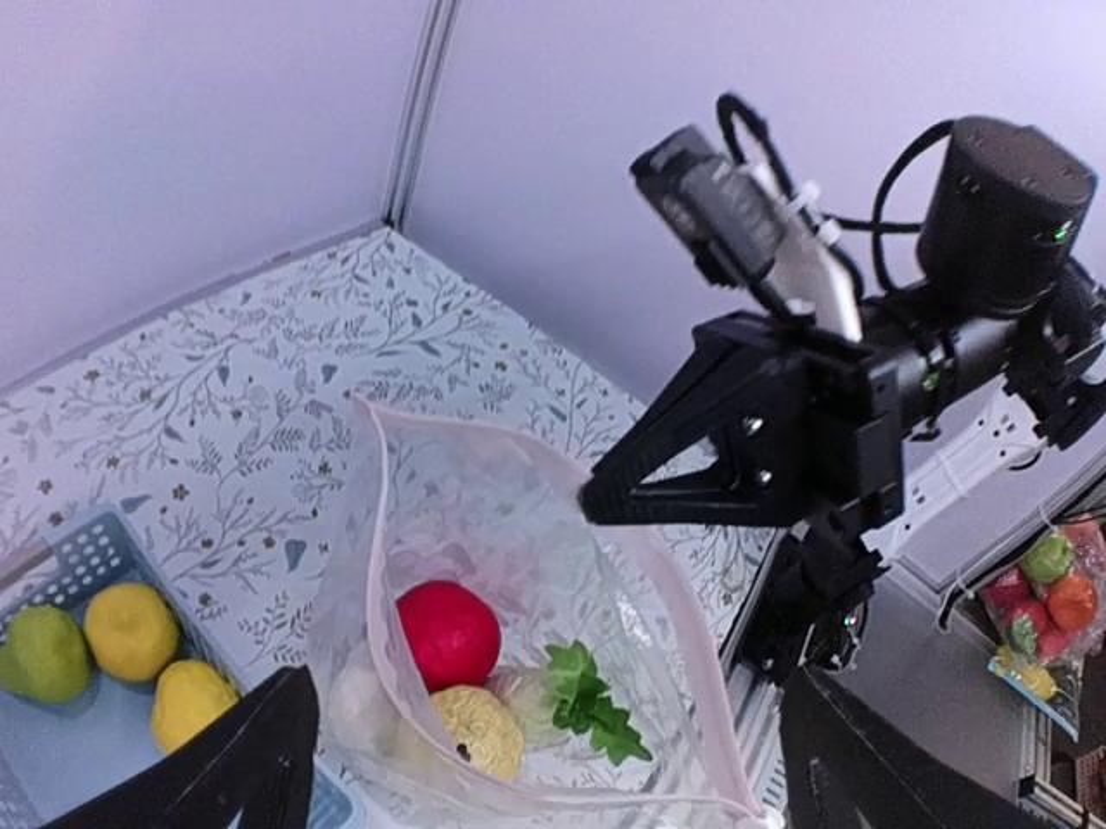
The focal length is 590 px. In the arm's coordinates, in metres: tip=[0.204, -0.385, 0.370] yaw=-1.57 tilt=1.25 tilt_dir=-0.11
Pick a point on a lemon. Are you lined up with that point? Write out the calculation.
Lemon: at (194, 698)
Where the gripper would land if lowered straight down: (379, 822)
Error right in the image ≈ -0.136 m
Error up in the image ≈ 0.051 m
Image right, in the arm's axes = (cos(yaw), sin(yaw)) = (cos(-1.57), sin(-1.57)) = (0.001, -1.000)
Image up, in the arm's axes = (-sin(yaw), cos(yaw)) = (1.000, 0.001)
Move = error right × image right + error up × image up = -0.136 × (0.001, -1.000) + 0.051 × (1.000, 0.001) = (0.051, 0.136) m
Target = tip + move = (0.204, -0.385) + (0.051, 0.136) = (0.255, -0.249) m
Length of the move = √(0.051² + 0.136²) = 0.145 m
Lined up (within 0.02 m)? 0.145 ≥ 0.02, so no
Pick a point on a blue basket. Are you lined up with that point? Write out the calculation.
Blue basket: at (106, 729)
Where the gripper would land if lowered straight down: (379, 822)
Error right in the image ≈ -0.215 m
Error up in the image ≈ 0.017 m
Image right, in the arm's axes = (cos(yaw), sin(yaw)) = (cos(-1.57), sin(-1.57)) = (0.001, -1.000)
Image up, in the arm's axes = (-sin(yaw), cos(yaw)) = (1.000, 0.001)
Move = error right × image right + error up × image up = -0.215 × (0.001, -1.000) + 0.017 × (1.000, 0.001) = (0.017, 0.215) m
Target = tip + move = (0.204, -0.385) + (0.017, 0.215) = (0.221, -0.170) m
Length of the move = √(0.017² + 0.215²) = 0.216 m
Lined up (within 0.02 m)? 0.216 ≥ 0.02, so no
